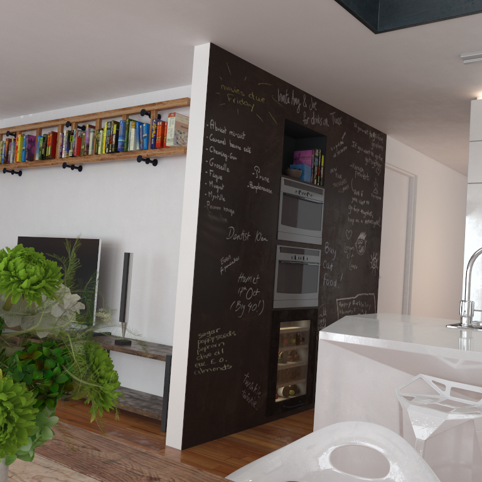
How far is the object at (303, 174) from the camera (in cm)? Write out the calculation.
Edges: (289, 168), (311, 168)
True size ≈ 17.8 cm
Size in the image = 311 − 289 = 22 px
Focal length ≈ 560 px
Distance = focal length × true size / size in the image = 560 × 17.8 / 22 = 453.1 cm
